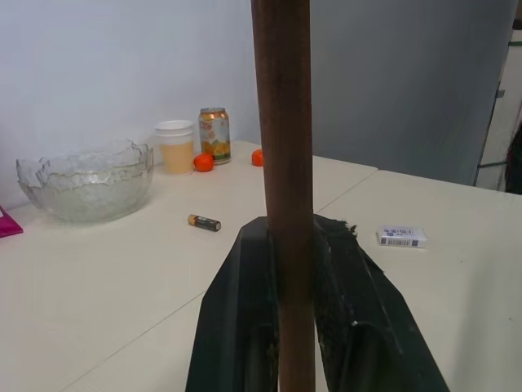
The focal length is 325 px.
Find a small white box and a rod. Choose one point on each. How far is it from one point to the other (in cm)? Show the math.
Small white box: pixel (402, 237), depth ~ 37.7 cm
Rod: pixel (281, 163), depth ~ 7.5 cm
Difference across the image ~ 17.0 cm
Depth difference = 37.7 - 7.5 = 30.2 cm
Straight-line distance = sqrt(difference across the image**2 + depth difference**2) = sqrt(17.0**2 + 30.2**2) = 34.7 cm
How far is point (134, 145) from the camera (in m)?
0.577
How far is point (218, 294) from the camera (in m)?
0.066
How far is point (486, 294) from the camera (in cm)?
30.1
